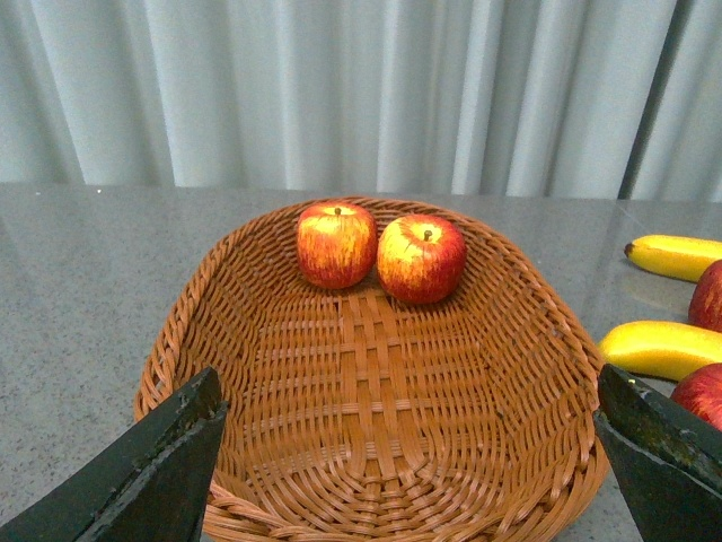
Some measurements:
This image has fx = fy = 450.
Tell me how far into the scene point [337, 72] sits, measured from the camera. Answer in millimetres. Leave out the unit.
Answer:
618
Tell me how far into the scene point [34, 262] sits, measured from the camera. Answer in millimetres. Leave out the unit.
Answer:
461
Tell me how far into the scene point [84, 208] sits, measured from the camera. Answer in millimetres. Leave out the unit.
Answer:
594
Tell me how far into the scene point [556, 166] sits, measured from the camera. Answer in millimetres. Leave out the unit.
Answer:
658
Tell me how far into the scene point [574, 184] sits, measured from the camera. Answer in millimetres. Leave out the unit.
Answer:
663
Tell me how far into the scene point [558, 516] sits, measured from the camera. Answer in millimetres. Leave out the unit.
Answer:
162
